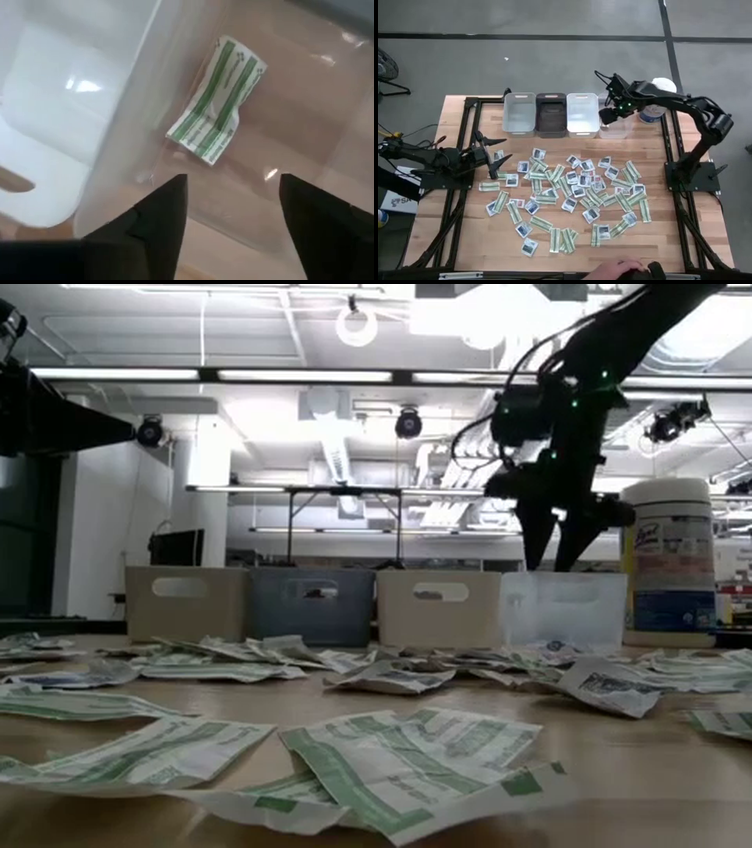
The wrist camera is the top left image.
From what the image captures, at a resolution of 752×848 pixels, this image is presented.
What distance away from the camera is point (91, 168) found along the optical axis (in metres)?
0.12

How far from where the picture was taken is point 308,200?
7.6cm

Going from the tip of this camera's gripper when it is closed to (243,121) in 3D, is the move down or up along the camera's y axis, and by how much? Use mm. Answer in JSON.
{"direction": "up", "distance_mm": 33}

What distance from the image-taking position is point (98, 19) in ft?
0.67

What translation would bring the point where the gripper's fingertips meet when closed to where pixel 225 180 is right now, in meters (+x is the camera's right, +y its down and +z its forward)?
(0.008, 0.012, 0.089)

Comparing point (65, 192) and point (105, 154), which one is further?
point (65, 192)

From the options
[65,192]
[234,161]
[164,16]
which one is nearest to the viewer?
[164,16]

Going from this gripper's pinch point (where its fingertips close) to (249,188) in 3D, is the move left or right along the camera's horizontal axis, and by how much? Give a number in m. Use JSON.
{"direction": "right", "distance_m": 0.027}

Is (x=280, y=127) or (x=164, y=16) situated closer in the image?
(x=164, y=16)

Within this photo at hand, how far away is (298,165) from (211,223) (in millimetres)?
81

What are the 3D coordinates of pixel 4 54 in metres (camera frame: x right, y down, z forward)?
(-0.139, -0.066, 0.210)

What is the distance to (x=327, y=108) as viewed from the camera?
6.98 inches

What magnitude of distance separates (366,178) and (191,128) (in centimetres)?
13.7

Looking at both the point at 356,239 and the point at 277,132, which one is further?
the point at 277,132

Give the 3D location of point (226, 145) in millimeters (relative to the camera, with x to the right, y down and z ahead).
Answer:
(30, 4, 187)

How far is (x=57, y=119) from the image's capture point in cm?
21.7

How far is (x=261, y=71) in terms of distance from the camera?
177 mm

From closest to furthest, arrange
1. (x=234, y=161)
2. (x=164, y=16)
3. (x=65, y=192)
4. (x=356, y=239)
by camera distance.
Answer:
(x=356, y=239) → (x=164, y=16) → (x=65, y=192) → (x=234, y=161)

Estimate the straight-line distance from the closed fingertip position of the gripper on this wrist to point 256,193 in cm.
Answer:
9.4

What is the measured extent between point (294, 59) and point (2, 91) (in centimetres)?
23.2

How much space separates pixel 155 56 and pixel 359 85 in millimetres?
146

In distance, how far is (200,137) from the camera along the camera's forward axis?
18.8cm

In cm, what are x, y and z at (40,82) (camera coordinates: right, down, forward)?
(-11.7, -4.7, 21.7)

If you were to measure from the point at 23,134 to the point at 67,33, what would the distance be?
0.09 metres

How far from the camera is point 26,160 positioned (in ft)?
0.65

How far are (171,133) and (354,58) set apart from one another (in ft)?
0.47

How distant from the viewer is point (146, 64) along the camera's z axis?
0.13 meters
